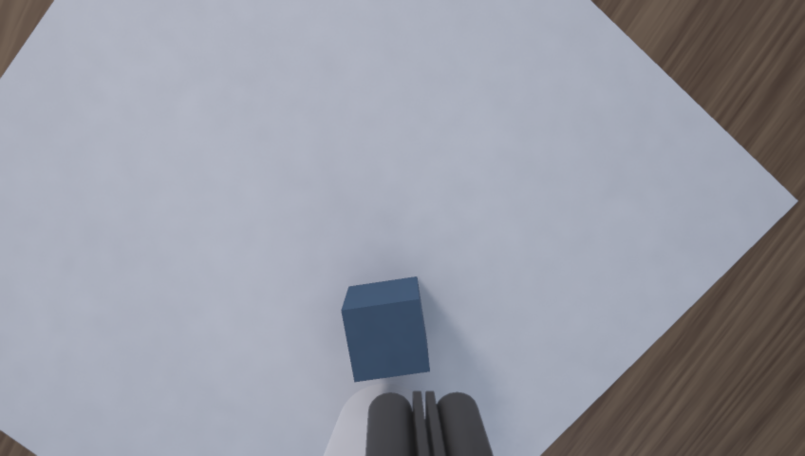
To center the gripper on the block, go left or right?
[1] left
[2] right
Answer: 1
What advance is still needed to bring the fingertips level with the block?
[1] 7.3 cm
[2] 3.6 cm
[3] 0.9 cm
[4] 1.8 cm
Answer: 1
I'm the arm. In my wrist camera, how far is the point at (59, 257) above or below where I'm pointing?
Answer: Up by 1.9 cm
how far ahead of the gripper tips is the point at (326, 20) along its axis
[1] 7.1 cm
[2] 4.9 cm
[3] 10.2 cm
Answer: 3
